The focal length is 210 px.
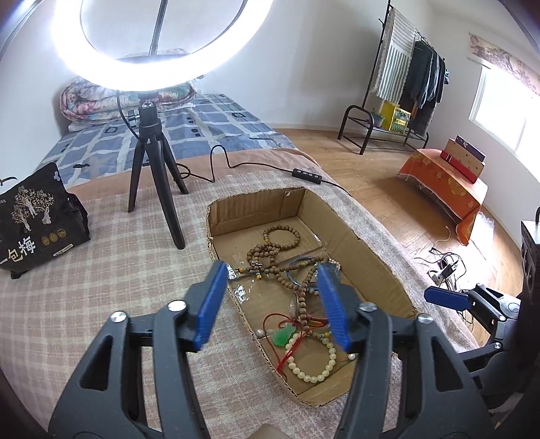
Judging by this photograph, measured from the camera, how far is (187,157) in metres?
0.506

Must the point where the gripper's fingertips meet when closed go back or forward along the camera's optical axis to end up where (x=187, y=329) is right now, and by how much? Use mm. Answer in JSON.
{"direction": "back", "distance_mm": 67}

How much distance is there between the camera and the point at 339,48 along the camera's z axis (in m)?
1.388

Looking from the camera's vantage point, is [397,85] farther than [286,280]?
Yes

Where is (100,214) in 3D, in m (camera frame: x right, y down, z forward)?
(-0.313, 0.003, 0.290)

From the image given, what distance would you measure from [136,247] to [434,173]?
1684mm

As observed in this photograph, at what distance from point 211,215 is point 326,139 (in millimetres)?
1740

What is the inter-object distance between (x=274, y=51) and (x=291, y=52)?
0.155 metres

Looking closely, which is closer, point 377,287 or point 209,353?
point 209,353

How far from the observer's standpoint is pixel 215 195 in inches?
15.00

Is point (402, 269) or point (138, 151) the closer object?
point (138, 151)

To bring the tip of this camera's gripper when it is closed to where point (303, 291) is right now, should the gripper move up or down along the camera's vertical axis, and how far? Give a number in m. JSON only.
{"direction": "down", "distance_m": 0.053}

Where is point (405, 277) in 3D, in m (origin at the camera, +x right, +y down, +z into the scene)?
(0.236, 0.113, 0.294)

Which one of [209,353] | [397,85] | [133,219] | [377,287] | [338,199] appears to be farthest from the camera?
[397,85]

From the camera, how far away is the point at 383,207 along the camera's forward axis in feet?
3.519

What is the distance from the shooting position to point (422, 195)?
51.47 inches

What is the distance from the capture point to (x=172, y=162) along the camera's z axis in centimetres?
30.2

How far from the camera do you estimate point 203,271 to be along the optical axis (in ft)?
0.845

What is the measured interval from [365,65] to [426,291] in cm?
230.2

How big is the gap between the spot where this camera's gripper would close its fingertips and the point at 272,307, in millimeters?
128

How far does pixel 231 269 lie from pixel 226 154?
13.36 inches

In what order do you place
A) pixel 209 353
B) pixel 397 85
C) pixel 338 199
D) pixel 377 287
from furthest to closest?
pixel 397 85 > pixel 338 199 > pixel 377 287 > pixel 209 353

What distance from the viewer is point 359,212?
15.91 inches

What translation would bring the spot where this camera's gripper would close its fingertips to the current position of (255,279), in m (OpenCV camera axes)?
(-0.019, 0.051, 0.126)

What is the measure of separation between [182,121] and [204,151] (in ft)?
1.049

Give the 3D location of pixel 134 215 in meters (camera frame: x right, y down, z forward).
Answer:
(-0.237, 0.004, 0.308)

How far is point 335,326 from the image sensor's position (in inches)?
3.08
